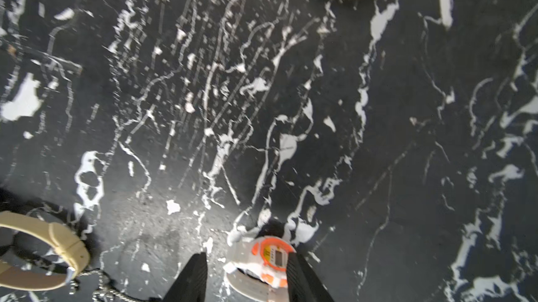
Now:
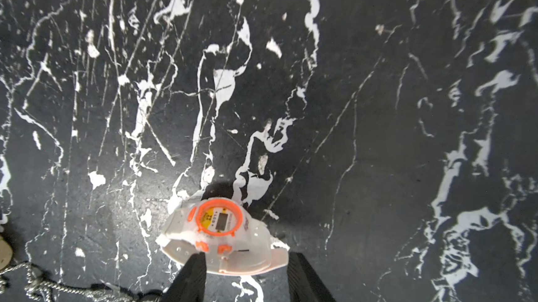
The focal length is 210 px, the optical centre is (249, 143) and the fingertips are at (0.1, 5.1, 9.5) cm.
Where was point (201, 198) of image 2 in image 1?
[257, 235]
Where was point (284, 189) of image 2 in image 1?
[327, 237]
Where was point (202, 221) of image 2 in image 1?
[264, 256]
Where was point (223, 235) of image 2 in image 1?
[284, 271]
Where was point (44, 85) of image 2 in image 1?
[146, 128]
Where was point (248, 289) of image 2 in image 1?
out of view
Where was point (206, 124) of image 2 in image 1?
[269, 174]
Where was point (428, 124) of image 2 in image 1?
[449, 199]
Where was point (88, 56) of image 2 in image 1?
[185, 111]
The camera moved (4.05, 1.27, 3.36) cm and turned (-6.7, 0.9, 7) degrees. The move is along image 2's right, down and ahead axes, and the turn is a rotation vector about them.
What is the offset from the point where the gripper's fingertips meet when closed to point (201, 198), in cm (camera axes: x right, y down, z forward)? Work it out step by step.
In image 1: (257, 235)
Lens distortion: small
Without the rotation = (257, 235) rotated by (6.7, -0.9, -7) degrees = (263, 206)
Shift in x = 263 - 201 = 62 px
Pixels from centre = 263 - 249 = 14 px
Depth = (focal length * move right - pixels from centre * move ahead) / shift = (210 * 4.05 - 14 * 3.36) / 62 = (850.5 - 47.04) / 62 = 803.46 / 62 = 13.0 cm
Right of the camera ~ -3.0 cm
Down from the camera ~ 3.2 cm
From the fingertips = (right, down, depth) - fingertips = (-3.0, 3.2, 13.0) - (0.1, 5.1, 9.5) = (-3.1, -1.9, 3.5) cm
Would closing now pinch that exact spot? no
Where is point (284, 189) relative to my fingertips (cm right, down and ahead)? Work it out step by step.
In image 1: (327, 237)
Lens distortion: small
Without the rotation = (327, 237) rotated by (6.7, -0.9, -7) degrees = (329, 199)
Shift in x = 329 - 284 = 45 px
Pixels from centre = 329 - 249 = 80 px
Depth = (focal length * move right - pixels from centre * move ahead) / shift = (210 * 4.05 - 80 * 3.36) / 45 = (850.5 - 268.8) / 45 = 581.7 / 45 = 12.9 cm
Right of the camera ~ 2.2 cm
Down from the camera ~ 2.6 cm
From the fingertips = (right, down, depth) - fingertips = (2.2, 2.6, 12.9) - (0.1, 5.1, 9.5) = (2.1, -2.5, 3.4) cm
Would closing now pinch that exact spot? no
